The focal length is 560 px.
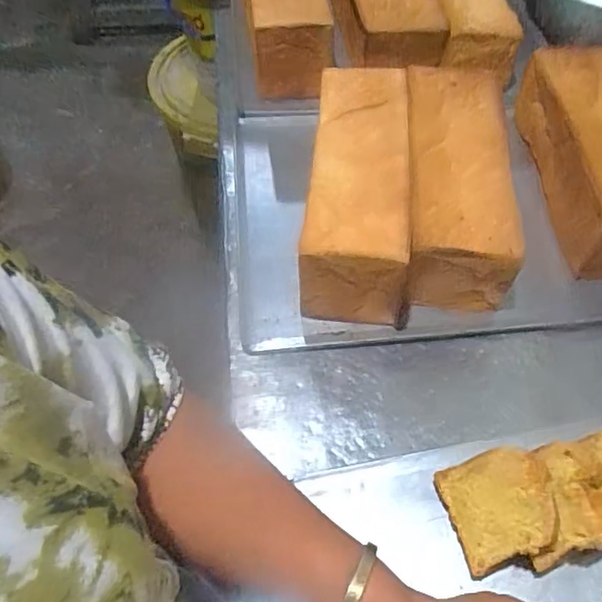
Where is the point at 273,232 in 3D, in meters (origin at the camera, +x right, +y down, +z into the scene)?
(-0.027, -0.075, 0.604)

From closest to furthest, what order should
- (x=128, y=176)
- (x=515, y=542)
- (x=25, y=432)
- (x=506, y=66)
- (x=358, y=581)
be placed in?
(x=25, y=432), (x=358, y=581), (x=515, y=542), (x=506, y=66), (x=128, y=176)

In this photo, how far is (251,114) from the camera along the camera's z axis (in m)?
0.725

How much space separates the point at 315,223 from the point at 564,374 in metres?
0.269

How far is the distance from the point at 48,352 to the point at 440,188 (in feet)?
1.273

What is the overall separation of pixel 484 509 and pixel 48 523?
1.022ft

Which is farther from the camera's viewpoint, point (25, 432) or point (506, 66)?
point (506, 66)

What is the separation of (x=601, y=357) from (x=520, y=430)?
0.122 m

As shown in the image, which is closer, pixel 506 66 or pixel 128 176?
pixel 506 66

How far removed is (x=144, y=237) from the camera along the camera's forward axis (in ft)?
6.710

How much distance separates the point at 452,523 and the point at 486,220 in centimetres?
26.3

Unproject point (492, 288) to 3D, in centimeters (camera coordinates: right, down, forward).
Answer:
(18.0, -1.2, 51.2)

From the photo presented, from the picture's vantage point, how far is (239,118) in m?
0.726

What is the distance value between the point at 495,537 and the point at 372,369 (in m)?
0.175

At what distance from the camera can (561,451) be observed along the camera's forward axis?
41.1 cm

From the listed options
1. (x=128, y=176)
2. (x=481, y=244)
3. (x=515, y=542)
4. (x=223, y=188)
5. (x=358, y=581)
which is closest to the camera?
(x=358, y=581)

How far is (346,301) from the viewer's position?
0.516m

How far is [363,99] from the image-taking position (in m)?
0.580

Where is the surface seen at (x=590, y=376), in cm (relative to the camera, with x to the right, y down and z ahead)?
(27.1, 7.0, 50.6)

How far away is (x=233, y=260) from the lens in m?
0.590

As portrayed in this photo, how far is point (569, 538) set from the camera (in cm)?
38.9

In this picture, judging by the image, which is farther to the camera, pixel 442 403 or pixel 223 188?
pixel 223 188

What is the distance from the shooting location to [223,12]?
939 millimetres
